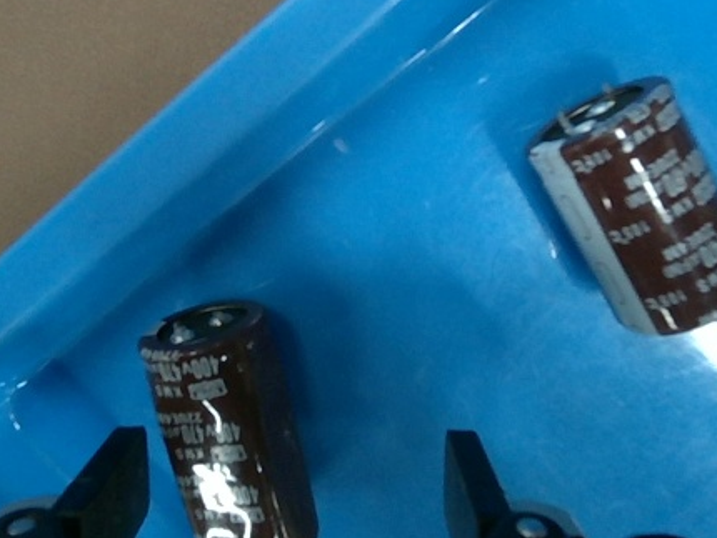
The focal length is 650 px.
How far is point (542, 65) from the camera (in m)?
0.140
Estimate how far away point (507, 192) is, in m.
0.148
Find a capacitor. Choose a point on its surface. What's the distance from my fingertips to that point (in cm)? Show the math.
Where the fingertips would meet: at (294, 476), depth: about 16.4 cm
Capacitor: at (627, 179), depth: about 11.8 cm
Ahead = object depth - fingertip depth = 11.8 - 16.4 = -4.6 cm
Right of the fingertips: about 6.4 cm
Down from the fingertips: about -7.2 cm
Total distance = sqrt(ahead^2 + right^2 + down^2) = sqrt((-4.6)^2 + 6.4^2 + (-7.2)^2) = 10.7 cm
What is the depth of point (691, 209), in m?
0.119
